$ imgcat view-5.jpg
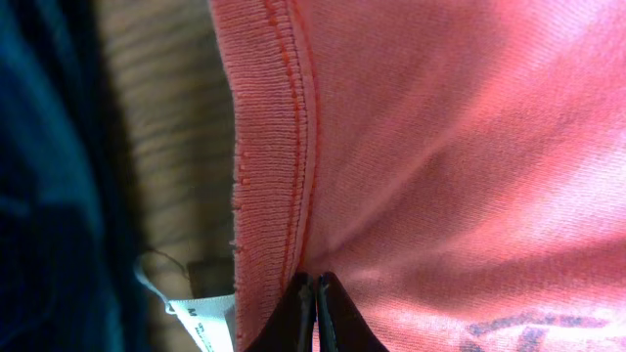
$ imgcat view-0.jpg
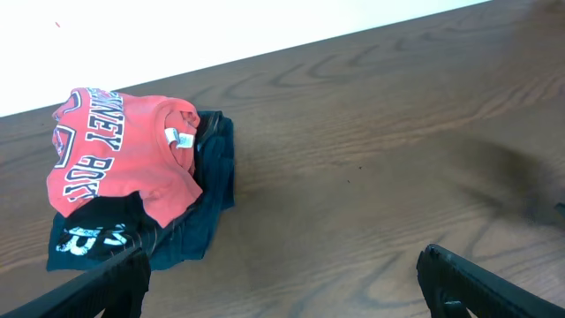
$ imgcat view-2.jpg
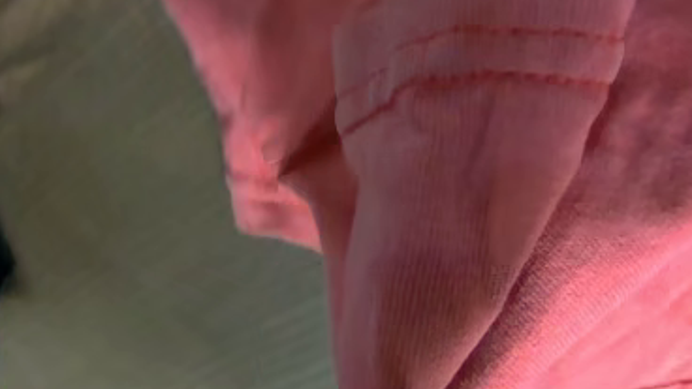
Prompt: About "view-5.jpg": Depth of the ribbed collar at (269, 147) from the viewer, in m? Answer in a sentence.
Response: The distance from the camera to the ribbed collar at (269, 147) is 0.090 m.

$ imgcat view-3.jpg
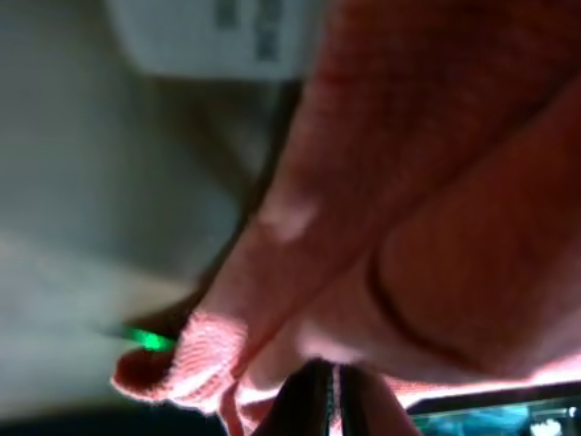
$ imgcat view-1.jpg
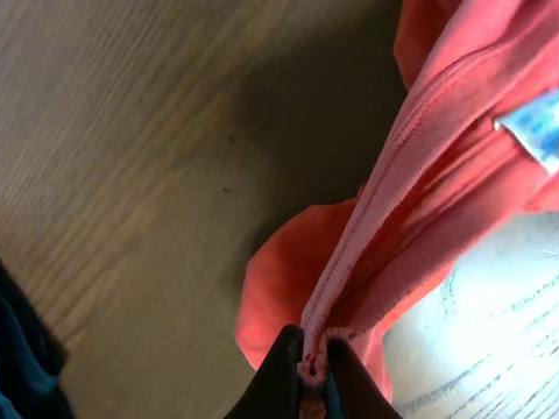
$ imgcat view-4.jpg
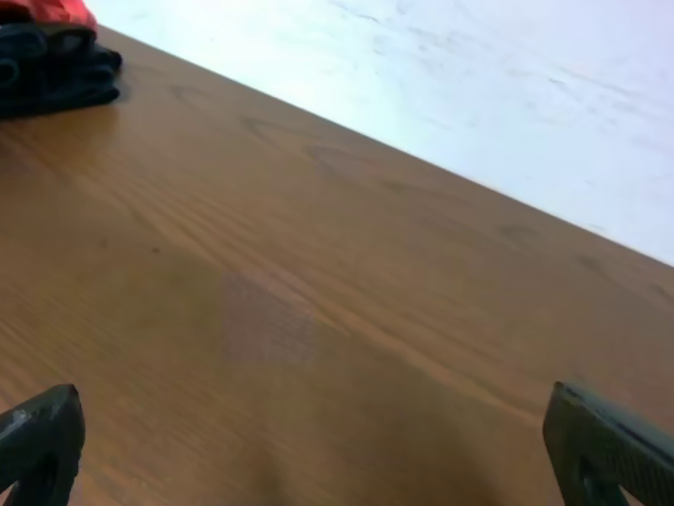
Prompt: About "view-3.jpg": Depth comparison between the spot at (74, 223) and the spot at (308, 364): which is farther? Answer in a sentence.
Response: Depth comparison of the spot at (74, 223) and the spot at (308, 364): the farther is the spot at (308, 364).

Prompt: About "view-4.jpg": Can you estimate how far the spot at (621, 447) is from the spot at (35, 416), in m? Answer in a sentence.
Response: The spot at (621, 447) lies at a distance from the spot at (35, 416) of about 0.097 m.

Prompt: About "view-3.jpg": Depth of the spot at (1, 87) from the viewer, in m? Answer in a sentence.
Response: The range from the camera to the spot at (1, 87) is 0.030 m.

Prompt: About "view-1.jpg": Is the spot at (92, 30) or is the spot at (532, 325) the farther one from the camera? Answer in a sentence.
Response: For the spot at (92, 30) versus the spot at (532, 325), the deeper object is the spot at (92, 30).

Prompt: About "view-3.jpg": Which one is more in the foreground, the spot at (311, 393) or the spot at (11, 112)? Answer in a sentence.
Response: In the comparison between the spot at (311, 393) and the spot at (11, 112), the closer to the camera is the spot at (11, 112).

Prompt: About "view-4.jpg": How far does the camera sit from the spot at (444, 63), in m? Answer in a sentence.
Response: In camera coordinates, the spot at (444, 63) has a depth of 0.557 m.

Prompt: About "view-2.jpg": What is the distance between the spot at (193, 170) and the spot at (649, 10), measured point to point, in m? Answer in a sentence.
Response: The actual distance between the spot at (193, 170) and the spot at (649, 10) is close to 0.161 m.

